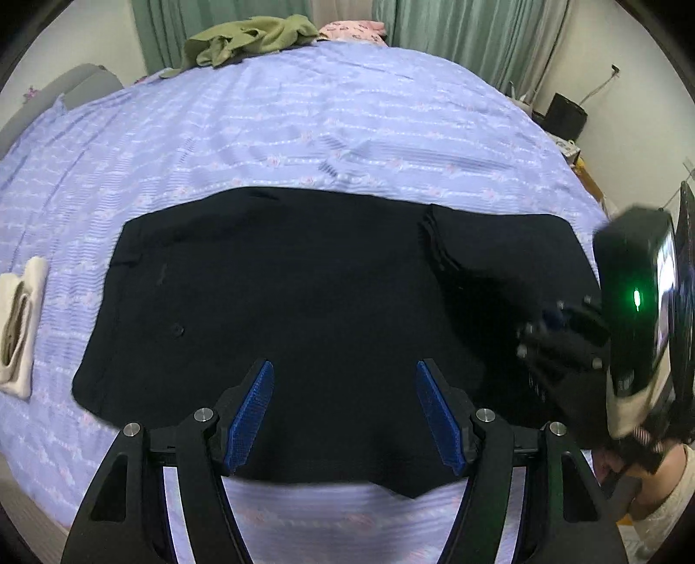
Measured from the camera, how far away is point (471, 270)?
24.1cm

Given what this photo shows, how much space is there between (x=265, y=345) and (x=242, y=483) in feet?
0.398

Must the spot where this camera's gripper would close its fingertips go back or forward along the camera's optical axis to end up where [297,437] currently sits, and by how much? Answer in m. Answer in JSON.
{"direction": "forward", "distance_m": 0.034}

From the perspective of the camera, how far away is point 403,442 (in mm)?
167

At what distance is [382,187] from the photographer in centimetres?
30.6

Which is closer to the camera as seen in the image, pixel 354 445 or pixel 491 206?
pixel 354 445

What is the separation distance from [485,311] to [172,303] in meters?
0.283

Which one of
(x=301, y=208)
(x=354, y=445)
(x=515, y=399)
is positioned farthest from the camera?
(x=301, y=208)

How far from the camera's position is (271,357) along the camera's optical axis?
0.196 metres

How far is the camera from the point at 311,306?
0.220 m

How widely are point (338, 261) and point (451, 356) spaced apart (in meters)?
0.131

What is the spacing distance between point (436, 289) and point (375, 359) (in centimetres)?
9.0

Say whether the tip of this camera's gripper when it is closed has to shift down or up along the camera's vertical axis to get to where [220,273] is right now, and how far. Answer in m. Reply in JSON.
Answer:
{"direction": "up", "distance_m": 0.054}

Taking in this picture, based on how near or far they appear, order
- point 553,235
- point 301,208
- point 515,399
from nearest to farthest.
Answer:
point 515,399, point 301,208, point 553,235

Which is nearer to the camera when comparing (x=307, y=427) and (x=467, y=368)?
(x=307, y=427)

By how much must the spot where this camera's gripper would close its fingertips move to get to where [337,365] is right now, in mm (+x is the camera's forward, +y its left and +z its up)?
(67, 5, -18)

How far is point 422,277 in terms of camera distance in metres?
0.244

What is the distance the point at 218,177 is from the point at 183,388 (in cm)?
26.8

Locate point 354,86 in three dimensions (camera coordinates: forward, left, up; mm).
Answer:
(455, -21, 457)

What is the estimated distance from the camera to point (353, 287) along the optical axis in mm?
232

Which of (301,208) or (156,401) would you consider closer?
(156,401)

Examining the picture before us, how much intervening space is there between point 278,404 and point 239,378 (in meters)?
0.036

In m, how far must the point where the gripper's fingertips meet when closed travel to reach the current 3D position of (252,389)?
0.052

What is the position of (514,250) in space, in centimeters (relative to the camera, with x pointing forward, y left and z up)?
(27.3, -20.5, 5.5)

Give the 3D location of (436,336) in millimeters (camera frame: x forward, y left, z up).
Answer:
(217, -79, -35)

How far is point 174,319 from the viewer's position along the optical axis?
0.644ft

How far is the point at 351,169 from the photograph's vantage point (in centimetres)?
31.6
